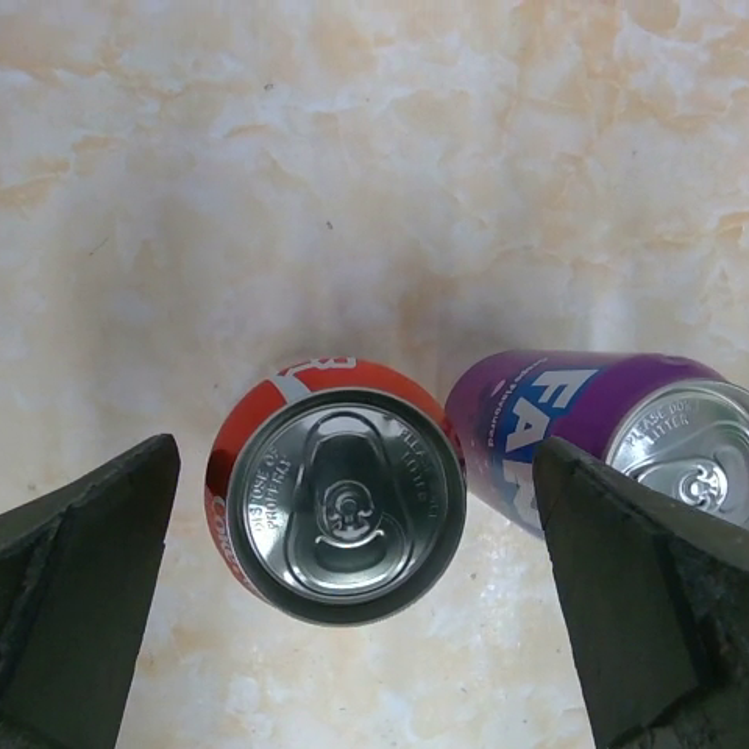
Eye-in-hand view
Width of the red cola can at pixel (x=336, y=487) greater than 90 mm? no
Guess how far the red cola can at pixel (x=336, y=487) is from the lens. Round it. 14 cm
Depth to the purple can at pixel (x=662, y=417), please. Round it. 15 cm
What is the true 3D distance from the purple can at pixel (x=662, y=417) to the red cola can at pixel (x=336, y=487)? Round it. 8 cm
